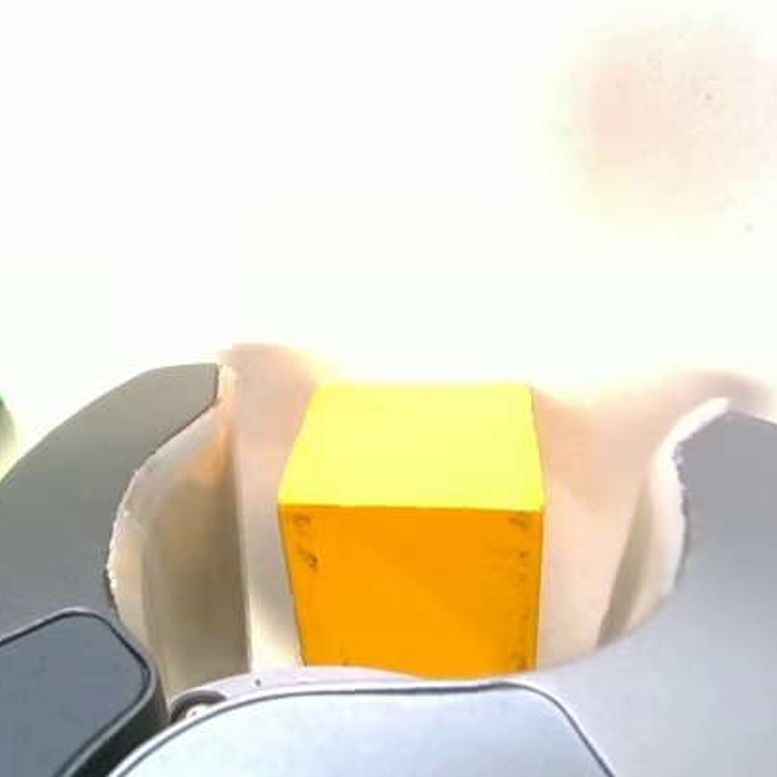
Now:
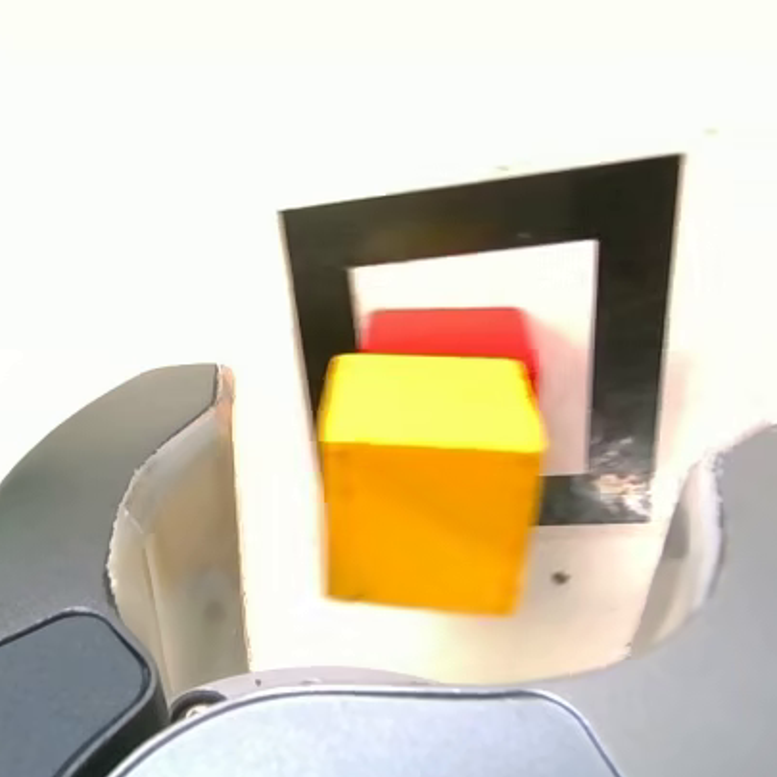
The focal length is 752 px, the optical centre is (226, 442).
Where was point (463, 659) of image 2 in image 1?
out of view
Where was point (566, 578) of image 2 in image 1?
out of view
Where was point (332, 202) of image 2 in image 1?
hidden
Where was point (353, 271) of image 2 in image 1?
hidden
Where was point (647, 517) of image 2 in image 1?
out of view
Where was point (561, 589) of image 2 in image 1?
out of view
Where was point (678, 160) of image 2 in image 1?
out of view
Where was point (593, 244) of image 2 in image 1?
out of view
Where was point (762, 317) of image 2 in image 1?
out of view
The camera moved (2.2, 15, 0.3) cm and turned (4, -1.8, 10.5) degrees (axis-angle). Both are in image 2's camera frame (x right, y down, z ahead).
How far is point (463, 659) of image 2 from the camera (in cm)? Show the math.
Match in image 1: out of view, so can't triangulate
Depth by eye ≈ 26.8 cm
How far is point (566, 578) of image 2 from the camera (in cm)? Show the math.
Match in image 1: out of view, so can't triangulate
Depth by eye ≈ 24.1 cm
